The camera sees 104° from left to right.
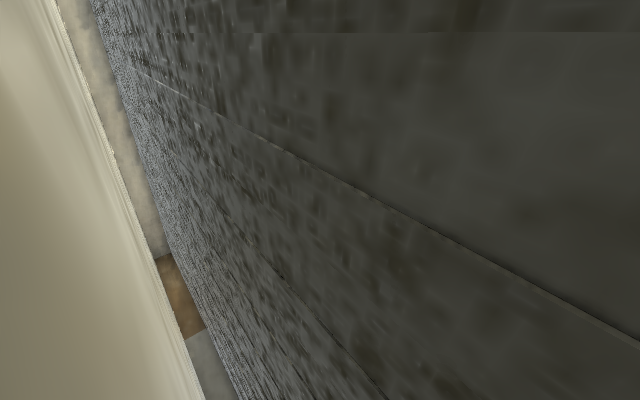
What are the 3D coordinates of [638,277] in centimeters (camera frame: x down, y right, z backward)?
(2.9, 11.9, -9.4)

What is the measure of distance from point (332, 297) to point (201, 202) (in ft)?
1.675

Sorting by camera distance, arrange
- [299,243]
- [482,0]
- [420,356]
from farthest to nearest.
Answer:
[299,243]
[420,356]
[482,0]

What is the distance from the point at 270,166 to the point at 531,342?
0.260 metres

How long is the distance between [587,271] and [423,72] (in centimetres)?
11.6

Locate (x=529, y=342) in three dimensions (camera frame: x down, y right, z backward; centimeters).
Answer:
(7.3, 10.8, -12.9)

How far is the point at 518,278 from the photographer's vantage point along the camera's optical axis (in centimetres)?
12.5

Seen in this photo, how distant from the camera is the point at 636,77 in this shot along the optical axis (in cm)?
8.2

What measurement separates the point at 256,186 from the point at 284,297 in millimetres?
175

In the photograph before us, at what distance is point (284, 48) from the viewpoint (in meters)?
0.216

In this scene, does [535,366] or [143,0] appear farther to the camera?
[143,0]

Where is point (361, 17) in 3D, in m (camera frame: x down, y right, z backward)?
(-0.109, 0.025, -0.151)

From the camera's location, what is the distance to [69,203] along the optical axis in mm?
39

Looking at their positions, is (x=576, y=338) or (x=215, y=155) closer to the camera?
(x=576, y=338)

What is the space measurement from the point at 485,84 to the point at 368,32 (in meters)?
0.076

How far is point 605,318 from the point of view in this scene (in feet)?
0.345

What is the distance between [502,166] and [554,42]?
4.9 cm

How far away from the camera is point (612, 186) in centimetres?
9.3

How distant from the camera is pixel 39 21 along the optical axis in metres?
0.097

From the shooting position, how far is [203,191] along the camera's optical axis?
597mm

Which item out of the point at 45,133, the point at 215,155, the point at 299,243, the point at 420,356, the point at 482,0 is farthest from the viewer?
the point at 215,155

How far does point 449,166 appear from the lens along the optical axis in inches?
5.38

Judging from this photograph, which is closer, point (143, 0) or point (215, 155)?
point (215, 155)
